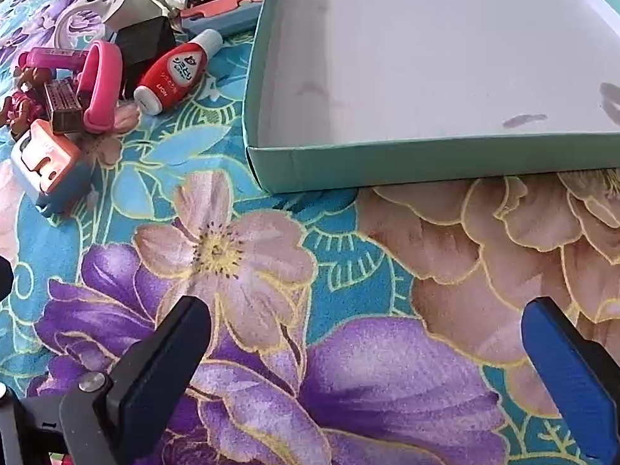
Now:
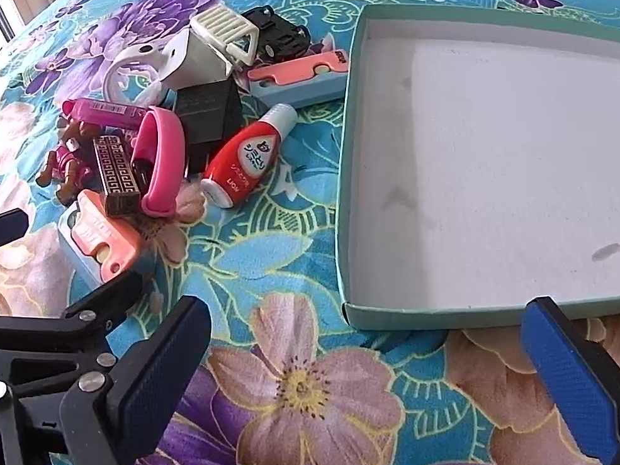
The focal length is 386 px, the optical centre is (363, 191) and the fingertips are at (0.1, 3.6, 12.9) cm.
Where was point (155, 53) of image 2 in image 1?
[99, 3]
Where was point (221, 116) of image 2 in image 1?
[155, 42]
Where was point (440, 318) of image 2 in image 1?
[341, 158]
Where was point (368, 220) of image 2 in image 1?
[281, 100]
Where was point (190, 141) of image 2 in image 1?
[127, 63]
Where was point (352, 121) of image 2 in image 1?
[267, 28]
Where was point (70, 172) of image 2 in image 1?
[24, 109]
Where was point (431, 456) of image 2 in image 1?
[348, 309]
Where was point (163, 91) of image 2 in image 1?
[106, 36]
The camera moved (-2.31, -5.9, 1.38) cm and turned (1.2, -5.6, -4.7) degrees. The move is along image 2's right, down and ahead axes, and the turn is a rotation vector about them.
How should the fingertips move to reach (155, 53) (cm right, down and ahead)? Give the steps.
In image 1: (99, 3)
Lens distortion: too large to triangulate
Estimated depth ≈ 21.8 cm
Right of the camera ≈ -13.8 cm
Down from the camera ≈ -9.2 cm
From the fingertips = (right, down, depth) - fingertips = (-13.8, -9.2, 21.8) - (0.1, 3.6, 12.9) = (-13.9, -12.8, 8.9) cm
Would the fingertips close on that exact spot? no
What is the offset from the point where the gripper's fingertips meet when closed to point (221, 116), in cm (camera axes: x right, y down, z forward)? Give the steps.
In image 1: (155, 42)
Lens distortion: too large to triangulate
Estimated depth ≈ 21.3 cm
Right of the camera ≈ -8.3 cm
Down from the camera ≈ -4.4 cm
From the fingertips = (right, down, depth) - fingertips = (-8.3, -4.4, 21.3) - (0.1, 3.6, 12.9) = (-8.4, -8.0, 8.4) cm
Would the fingertips close on that exact spot? no
